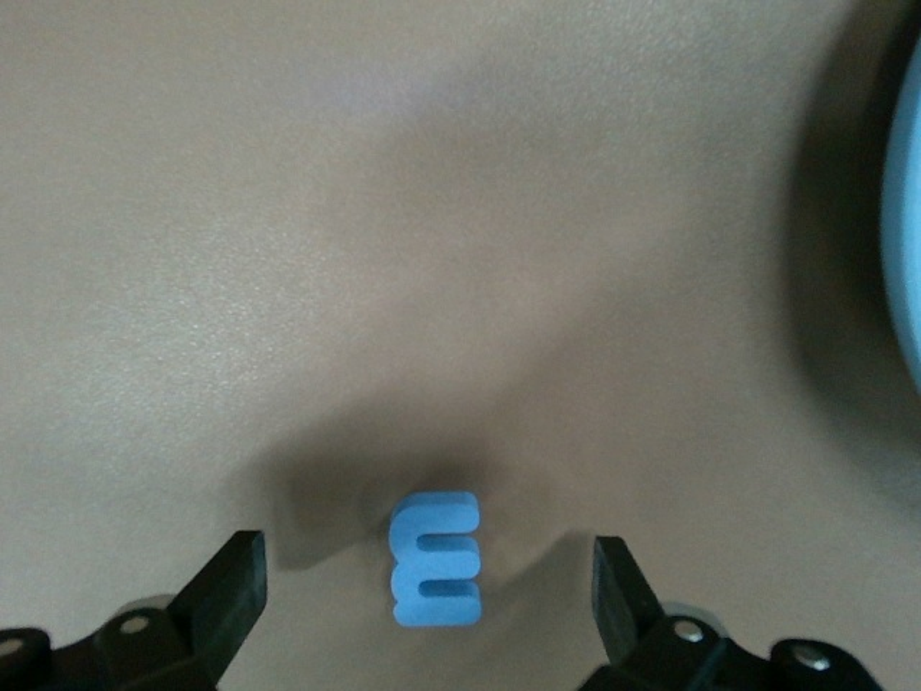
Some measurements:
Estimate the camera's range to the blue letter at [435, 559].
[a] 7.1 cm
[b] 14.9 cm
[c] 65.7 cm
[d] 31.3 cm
[b]
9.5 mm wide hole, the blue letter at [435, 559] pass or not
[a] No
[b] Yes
[a]
